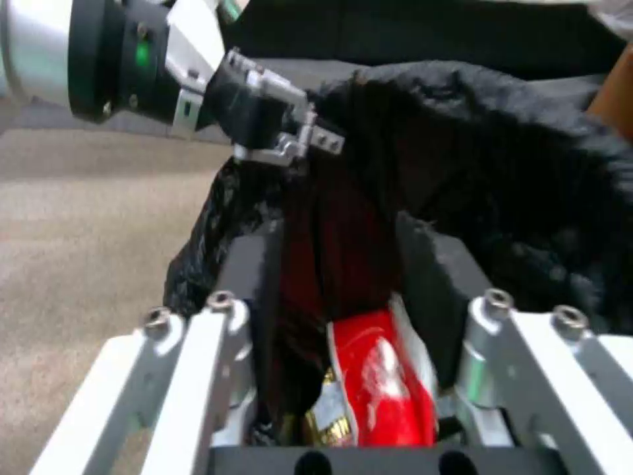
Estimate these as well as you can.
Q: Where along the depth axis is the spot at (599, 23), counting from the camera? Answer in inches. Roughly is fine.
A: 30in
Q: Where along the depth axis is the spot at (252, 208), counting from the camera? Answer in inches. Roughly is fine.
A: 9in
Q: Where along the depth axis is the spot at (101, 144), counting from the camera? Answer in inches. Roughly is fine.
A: 28in
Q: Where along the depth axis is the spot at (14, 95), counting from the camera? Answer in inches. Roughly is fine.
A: 7in
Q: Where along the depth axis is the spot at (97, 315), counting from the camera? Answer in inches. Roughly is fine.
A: 20in
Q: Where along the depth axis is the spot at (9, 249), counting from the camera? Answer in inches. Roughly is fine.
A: 22in
